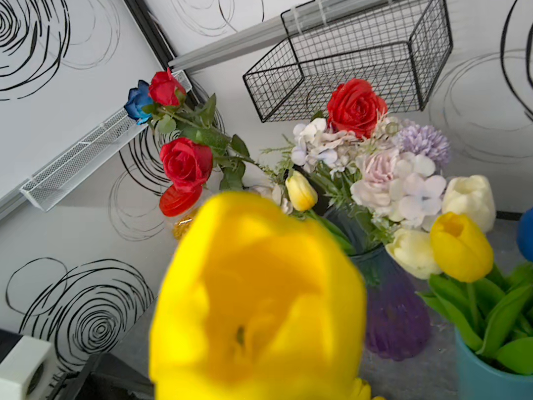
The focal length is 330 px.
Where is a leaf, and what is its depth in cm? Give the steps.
Pixel: (502, 317)
Edges: (484, 355), (518, 287)
Size in pixels = sqrt((518 - 484)^2 + (355 - 287)^2) = 76 px
Real size ≈ 6.0 cm
Distance from the camera = focal length * real size / size in pixels = 330 * 6.0 / 76 = 26.1 cm
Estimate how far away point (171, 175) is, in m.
0.382
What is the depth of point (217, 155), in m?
0.450
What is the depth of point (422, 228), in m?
0.299
